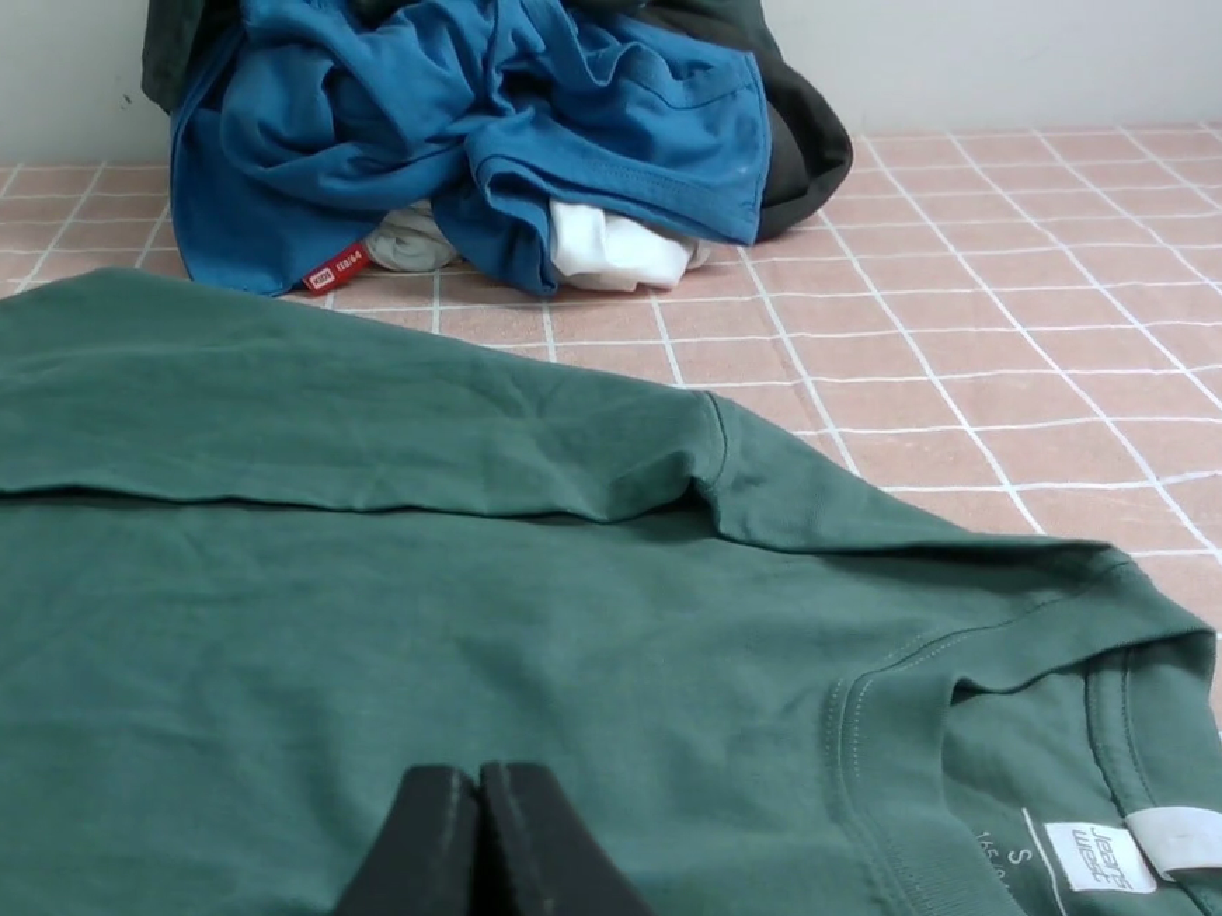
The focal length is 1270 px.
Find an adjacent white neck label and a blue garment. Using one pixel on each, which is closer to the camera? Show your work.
Adjacent white neck label: pixel (1191, 839), depth ~ 29.5 cm
Blue garment: pixel (487, 107), depth ~ 56.2 cm
Comparison: 29.5 < 56.2
Closer: adjacent white neck label
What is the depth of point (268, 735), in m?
0.34
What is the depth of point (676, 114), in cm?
56.2
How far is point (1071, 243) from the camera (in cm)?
60.7
